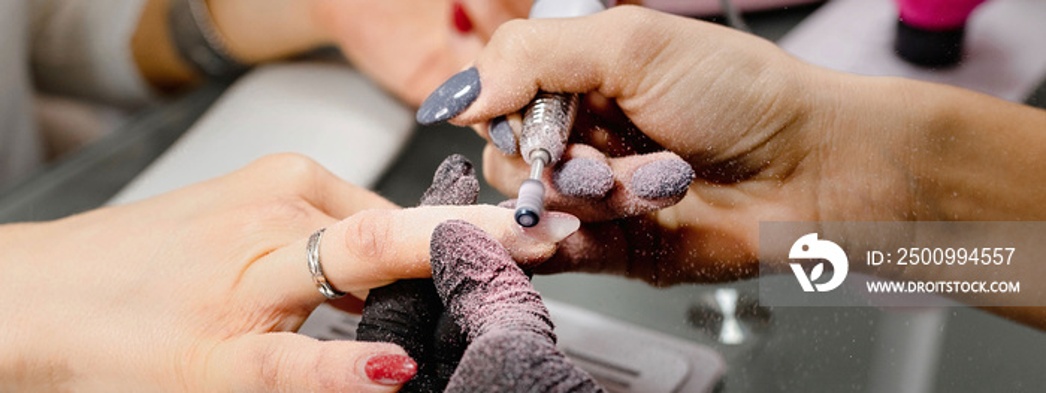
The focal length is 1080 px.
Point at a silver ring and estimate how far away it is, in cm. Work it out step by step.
Position in the image: (319, 268)
Endpoints: (310, 236), (329, 298)
Size in the image = sqrt((329 - 310)^2 + (298 - 236)^2) = 65 px
True size ≈ 1.8 cm
Depth = focal length * true size / size in the image = 1080 * 1.8 / 65 = 29.9 cm
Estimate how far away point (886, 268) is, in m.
0.300
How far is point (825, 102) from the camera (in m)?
0.318
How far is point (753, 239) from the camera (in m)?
0.317
